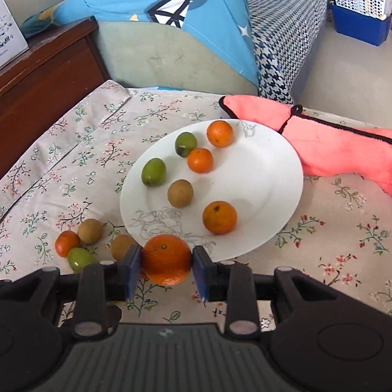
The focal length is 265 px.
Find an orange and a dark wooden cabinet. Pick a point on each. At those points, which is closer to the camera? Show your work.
Orange: at (166, 259), depth ≈ 12.5 cm
Dark wooden cabinet: at (3, 107), depth ≈ 36.3 cm
Depths: 12.5 < 36.3
Answer: orange
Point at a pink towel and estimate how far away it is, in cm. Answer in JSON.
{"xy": [364, 153], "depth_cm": 21.2}
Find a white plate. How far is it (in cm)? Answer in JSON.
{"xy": [268, 178], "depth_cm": 26.5}
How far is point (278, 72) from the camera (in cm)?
44.2
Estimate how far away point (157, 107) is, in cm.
44.9
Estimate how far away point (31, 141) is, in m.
0.427
